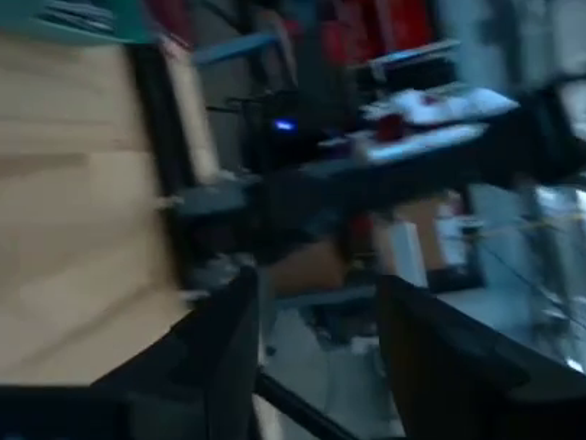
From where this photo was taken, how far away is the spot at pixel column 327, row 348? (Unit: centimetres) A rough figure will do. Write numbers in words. three hundred fourteen centimetres
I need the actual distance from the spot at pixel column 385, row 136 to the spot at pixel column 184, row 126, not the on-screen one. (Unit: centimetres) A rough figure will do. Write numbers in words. one hundred sixty-three centimetres
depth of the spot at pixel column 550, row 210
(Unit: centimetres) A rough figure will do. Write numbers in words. four hundred sixty-three centimetres
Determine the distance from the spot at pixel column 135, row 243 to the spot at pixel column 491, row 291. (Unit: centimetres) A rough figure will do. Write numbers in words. four hundred ninety-six centimetres
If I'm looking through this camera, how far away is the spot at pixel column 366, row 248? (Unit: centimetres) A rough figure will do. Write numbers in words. two hundred forty-eight centimetres
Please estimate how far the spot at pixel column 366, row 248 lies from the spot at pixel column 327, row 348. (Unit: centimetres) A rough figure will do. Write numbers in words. ninety-eight centimetres
